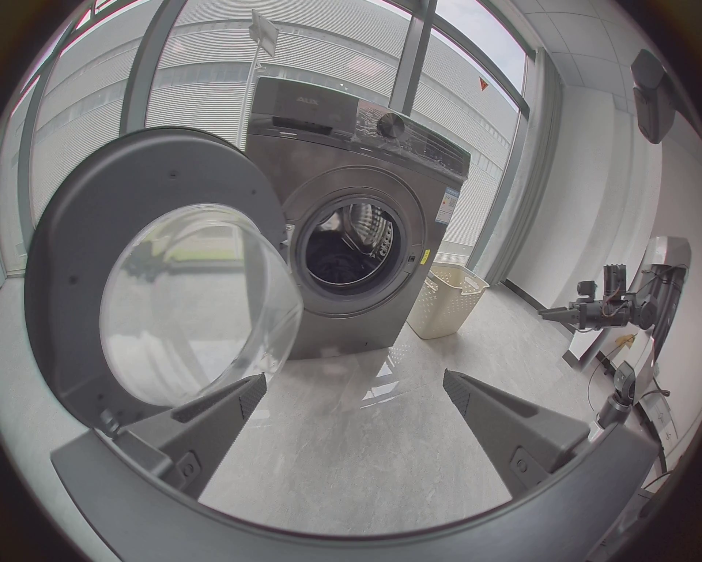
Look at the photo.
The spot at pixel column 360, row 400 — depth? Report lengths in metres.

Roughly 0.607 m from the viewpoint.

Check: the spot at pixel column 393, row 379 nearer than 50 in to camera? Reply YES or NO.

YES

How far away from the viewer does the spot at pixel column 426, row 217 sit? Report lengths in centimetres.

Maybe 51.3 cm.

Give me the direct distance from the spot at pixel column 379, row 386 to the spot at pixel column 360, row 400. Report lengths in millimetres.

Around 101 mm.

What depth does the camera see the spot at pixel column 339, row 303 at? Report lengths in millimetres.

I'd estimate 594 mm.

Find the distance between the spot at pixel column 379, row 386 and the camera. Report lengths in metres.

That's 0.670 m.

